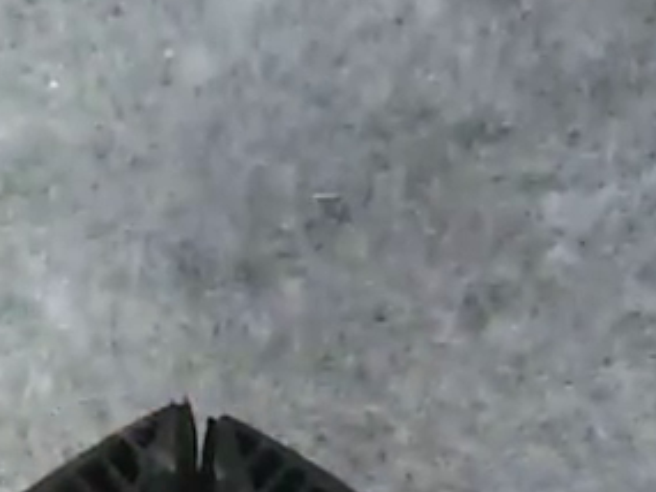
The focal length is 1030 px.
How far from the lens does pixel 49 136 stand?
0.431 feet

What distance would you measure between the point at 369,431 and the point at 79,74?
6.1 centimetres

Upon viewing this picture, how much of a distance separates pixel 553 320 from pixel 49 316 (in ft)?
0.220

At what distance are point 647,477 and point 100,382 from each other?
7.6 centimetres

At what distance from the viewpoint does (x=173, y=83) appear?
0.132m

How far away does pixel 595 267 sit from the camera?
0.140 m

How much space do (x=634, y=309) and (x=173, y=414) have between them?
0.063m

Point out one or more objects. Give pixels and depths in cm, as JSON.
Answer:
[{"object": "carpet", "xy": [553, 74], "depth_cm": 13.6}]

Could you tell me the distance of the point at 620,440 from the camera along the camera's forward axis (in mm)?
144

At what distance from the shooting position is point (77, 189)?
132 millimetres

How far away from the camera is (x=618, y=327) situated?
14.2cm

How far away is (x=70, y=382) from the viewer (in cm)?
13.5

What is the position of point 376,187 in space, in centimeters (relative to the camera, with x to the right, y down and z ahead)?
(0.6, -0.8, 13.6)

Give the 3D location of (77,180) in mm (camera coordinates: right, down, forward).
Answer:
(-32, -8, 132)

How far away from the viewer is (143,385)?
0.447 ft
